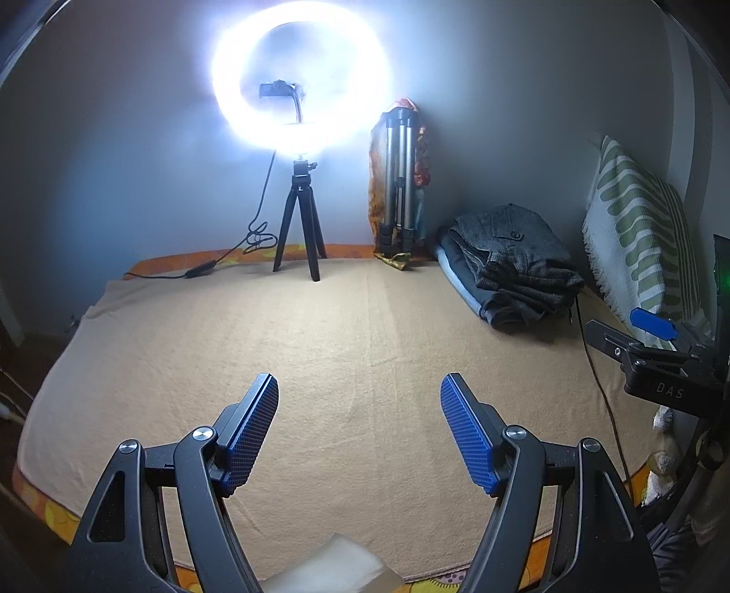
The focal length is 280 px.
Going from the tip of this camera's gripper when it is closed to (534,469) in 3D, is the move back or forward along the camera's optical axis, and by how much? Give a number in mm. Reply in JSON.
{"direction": "back", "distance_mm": 76}

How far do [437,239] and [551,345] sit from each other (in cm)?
32.4

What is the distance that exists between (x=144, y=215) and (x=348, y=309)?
0.543 m

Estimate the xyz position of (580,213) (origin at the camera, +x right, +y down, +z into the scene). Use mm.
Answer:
(622, -254, 583)

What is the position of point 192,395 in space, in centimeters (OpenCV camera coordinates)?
(-19.7, 10.9, 27.6)

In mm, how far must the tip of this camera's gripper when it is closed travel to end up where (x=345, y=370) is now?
205

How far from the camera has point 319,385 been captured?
0.307 meters

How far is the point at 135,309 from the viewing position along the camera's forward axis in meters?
0.393

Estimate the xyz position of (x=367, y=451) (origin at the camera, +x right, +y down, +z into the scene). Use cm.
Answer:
(0.8, 14.4, 24.6)

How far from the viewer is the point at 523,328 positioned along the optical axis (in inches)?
16.15

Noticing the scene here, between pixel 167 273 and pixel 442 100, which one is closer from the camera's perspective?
pixel 442 100

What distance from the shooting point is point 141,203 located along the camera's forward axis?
480 millimetres

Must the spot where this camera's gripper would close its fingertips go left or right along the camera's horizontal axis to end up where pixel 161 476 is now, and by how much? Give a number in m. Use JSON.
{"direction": "left", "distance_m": 0.058}

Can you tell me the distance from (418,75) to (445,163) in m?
0.200

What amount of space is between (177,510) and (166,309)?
338 millimetres

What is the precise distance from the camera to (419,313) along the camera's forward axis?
1.400 feet

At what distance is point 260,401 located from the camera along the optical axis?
93 millimetres

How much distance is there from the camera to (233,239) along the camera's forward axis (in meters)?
0.573

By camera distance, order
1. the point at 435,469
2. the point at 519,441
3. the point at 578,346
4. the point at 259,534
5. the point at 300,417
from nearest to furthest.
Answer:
1. the point at 519,441
2. the point at 259,534
3. the point at 435,469
4. the point at 300,417
5. the point at 578,346

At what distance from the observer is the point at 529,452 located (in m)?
0.062

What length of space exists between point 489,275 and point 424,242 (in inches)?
7.60

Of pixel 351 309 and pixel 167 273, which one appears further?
pixel 167 273

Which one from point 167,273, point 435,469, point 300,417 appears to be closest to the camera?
point 435,469

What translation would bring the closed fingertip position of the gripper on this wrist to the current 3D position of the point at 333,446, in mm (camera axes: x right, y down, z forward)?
(-25, 105, 117)

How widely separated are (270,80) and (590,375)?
74.1cm

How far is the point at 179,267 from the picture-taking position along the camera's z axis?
0.519 metres

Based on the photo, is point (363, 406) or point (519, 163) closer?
point (363, 406)
